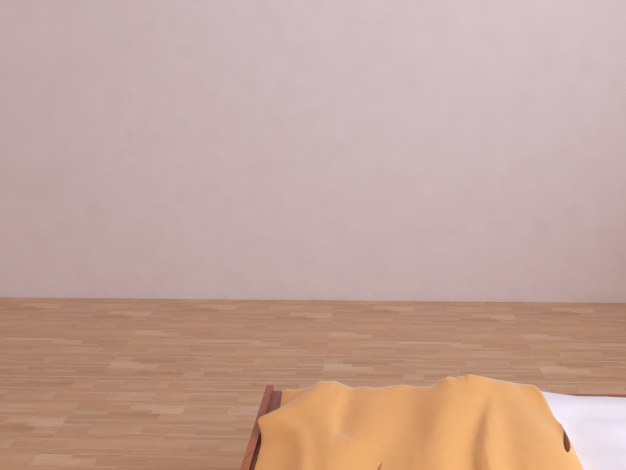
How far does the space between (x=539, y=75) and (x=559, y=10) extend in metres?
0.28

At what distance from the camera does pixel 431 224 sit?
4.01 meters

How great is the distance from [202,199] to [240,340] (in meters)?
0.79

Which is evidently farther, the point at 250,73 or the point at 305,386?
the point at 250,73

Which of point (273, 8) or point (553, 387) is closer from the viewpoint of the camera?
point (553, 387)

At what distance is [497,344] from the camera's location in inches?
138

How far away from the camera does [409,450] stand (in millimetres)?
1910

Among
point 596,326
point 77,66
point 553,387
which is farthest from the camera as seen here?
point 77,66

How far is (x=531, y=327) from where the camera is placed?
146 inches

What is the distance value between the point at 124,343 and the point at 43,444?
0.90 meters

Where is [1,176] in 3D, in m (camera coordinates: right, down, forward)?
(-1.42, -0.26, 4.10)

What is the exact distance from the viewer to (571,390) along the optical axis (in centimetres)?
304

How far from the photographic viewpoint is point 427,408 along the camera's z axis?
2116 mm

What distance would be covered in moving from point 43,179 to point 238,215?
0.91 metres

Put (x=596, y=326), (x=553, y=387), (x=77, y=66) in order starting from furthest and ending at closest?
(x=77, y=66)
(x=596, y=326)
(x=553, y=387)

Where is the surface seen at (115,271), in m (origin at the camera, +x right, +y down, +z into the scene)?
(-0.93, 0.17, 4.17)

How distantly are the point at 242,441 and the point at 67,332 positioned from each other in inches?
52.2

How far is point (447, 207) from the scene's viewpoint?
3.99 meters

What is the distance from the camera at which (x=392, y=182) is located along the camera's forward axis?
398 centimetres

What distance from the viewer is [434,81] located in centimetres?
387

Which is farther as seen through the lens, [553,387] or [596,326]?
[596,326]

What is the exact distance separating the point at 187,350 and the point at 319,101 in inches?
49.3

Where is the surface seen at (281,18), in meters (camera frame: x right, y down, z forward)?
(-0.13, -0.93, 3.86)
